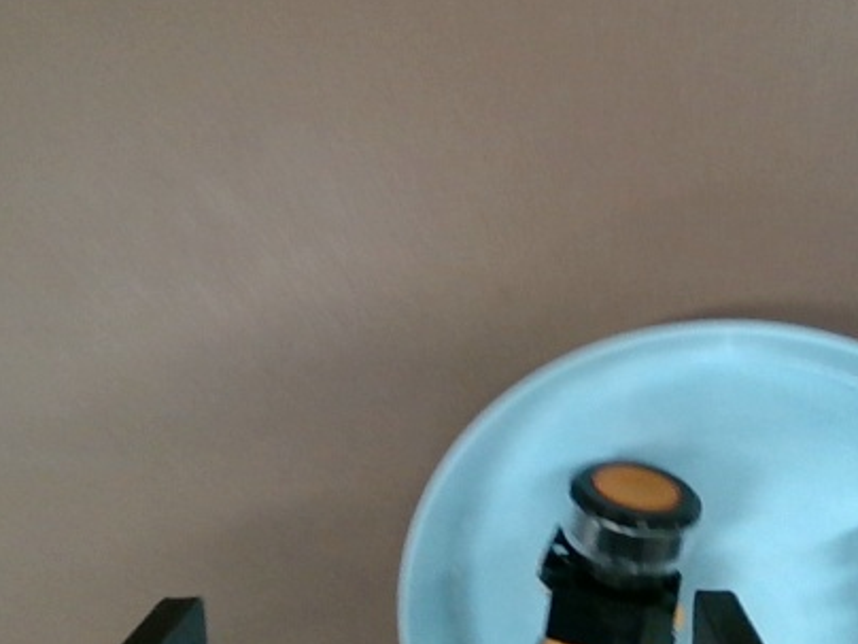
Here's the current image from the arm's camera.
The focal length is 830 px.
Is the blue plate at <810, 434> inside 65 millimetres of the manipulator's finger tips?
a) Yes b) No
b

